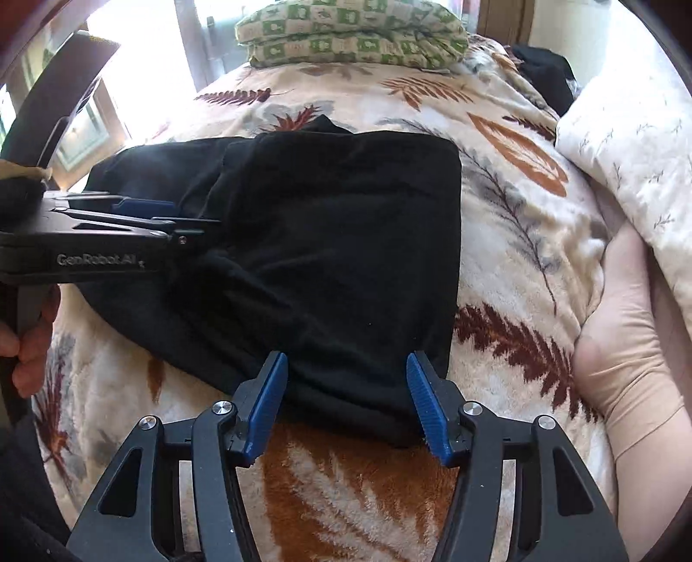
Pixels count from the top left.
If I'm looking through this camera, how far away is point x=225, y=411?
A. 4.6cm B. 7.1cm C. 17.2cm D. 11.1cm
B.
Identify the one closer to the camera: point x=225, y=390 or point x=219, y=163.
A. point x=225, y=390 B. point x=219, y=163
A.
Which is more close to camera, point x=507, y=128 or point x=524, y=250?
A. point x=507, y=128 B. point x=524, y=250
B.
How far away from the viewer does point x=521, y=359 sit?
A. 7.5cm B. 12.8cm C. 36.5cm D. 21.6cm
B.
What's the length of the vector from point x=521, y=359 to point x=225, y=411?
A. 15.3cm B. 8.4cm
A.
